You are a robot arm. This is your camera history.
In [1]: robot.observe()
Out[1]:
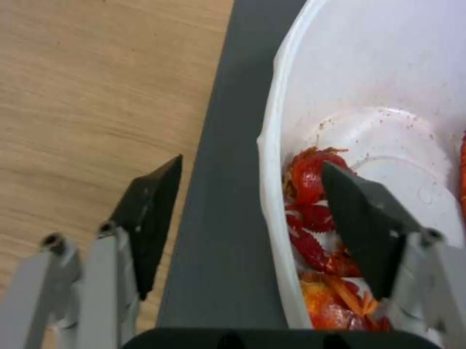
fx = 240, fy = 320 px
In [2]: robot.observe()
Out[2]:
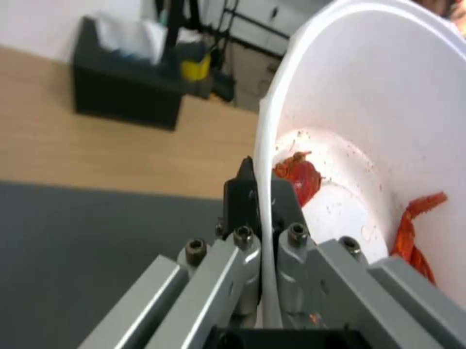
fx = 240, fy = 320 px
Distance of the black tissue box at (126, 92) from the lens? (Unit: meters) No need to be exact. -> around 0.45 m
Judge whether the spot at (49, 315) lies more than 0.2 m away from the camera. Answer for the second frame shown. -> yes
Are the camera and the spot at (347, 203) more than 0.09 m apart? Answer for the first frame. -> yes
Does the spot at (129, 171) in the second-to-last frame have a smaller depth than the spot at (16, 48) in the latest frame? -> yes
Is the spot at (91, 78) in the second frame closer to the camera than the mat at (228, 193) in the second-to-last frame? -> no
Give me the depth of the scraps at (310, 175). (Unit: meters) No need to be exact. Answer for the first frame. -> around 0.17 m
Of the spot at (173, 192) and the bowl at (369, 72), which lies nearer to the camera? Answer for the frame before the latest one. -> the spot at (173, 192)
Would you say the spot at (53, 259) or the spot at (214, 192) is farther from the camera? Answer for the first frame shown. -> the spot at (214, 192)
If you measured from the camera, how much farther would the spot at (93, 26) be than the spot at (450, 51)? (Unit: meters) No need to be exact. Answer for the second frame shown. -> around 0.31 m
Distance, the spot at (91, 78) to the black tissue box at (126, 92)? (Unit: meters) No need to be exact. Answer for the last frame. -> around 0.06 m
